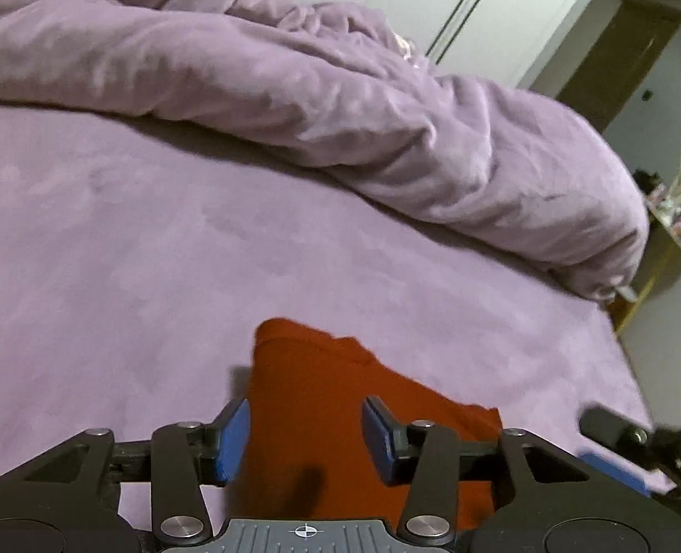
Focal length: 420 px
The photo places the spot at column 262, row 83 at a depth of 411 mm.
Measured from the camera, the spot at column 629, row 75 is 2337 mm away.
Along the camera's viewing axis, the spot at column 473, row 152 is 510 mm out.
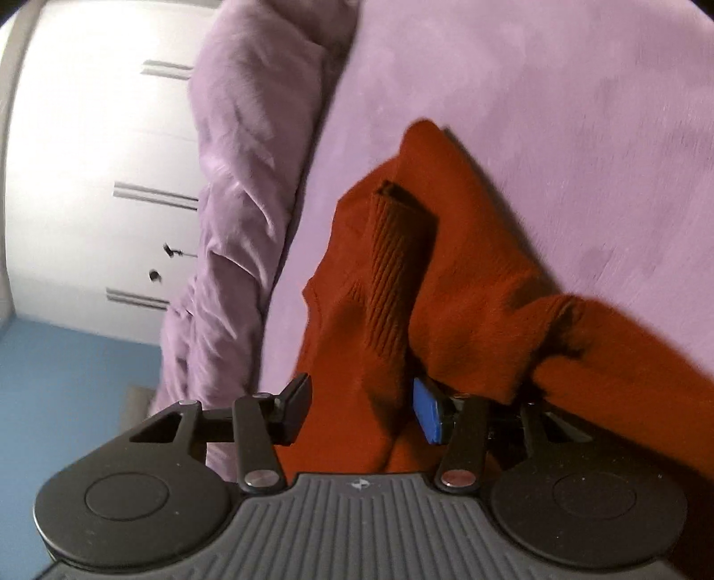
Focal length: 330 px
The photo places the spot at column 548, row 46 at a depth of 100 mm.
Measured from the camera, the spot at column 187, row 239 is 1933 mm away.
Along the camera's viewing axis, the spot at column 387, row 254 is 135 mm out.
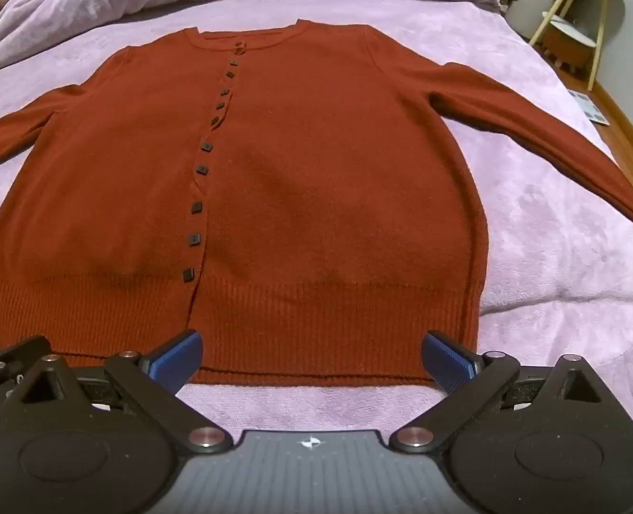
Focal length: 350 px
The photo places the spot at column 383, row 26 at a depth of 482 mm.
Measured from the camera, the spot at column 569, row 175 is 308 mm away.
Along the camera's viewing axis, the spot at column 370, row 112 is 340 mm out.
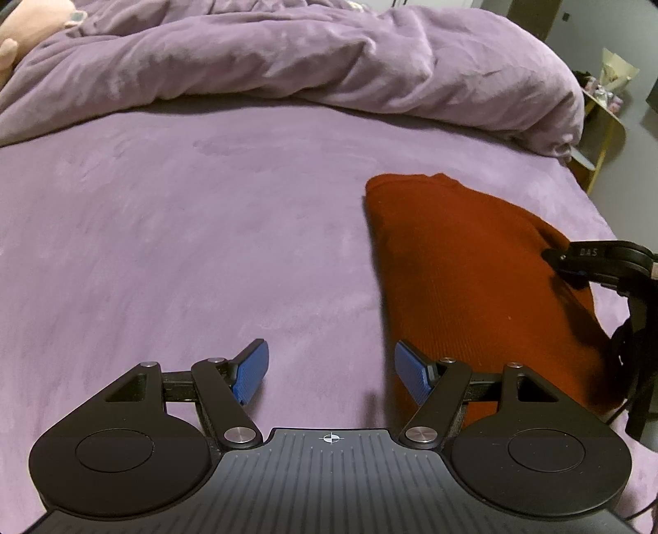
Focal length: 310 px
The photo places the spot at column 551, row 238 at a depth of 259 mm.
Measured from the camera, the spot at column 400, row 138 is 399 mm away.
Along the camera's viewing axis, the spot at column 235, row 41 is 325 mm out.
